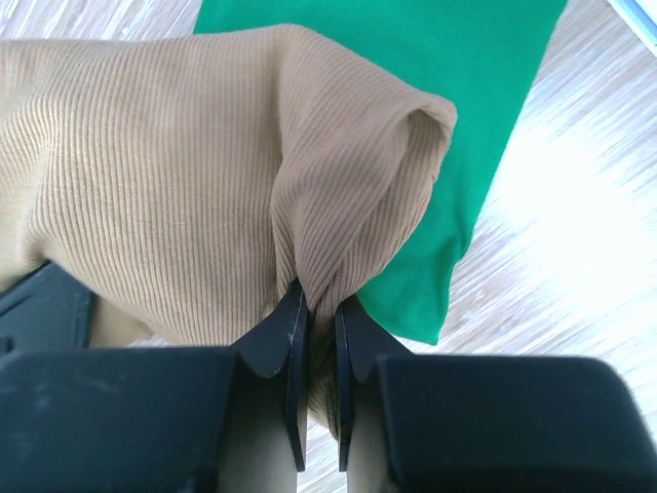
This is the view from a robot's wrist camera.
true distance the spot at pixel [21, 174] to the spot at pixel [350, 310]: 11.9 centimetres.
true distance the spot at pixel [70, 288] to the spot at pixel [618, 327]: 25.9 centimetres.
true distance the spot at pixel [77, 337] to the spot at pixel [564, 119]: 23.2 centimetres.
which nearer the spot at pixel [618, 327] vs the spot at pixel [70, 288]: The spot at pixel [70, 288].
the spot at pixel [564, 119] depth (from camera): 19.7 centimetres.
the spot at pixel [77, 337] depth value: 13.9 centimetres.
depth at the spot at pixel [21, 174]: 13.3 centimetres.
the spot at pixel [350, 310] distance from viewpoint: 11.3 centimetres.
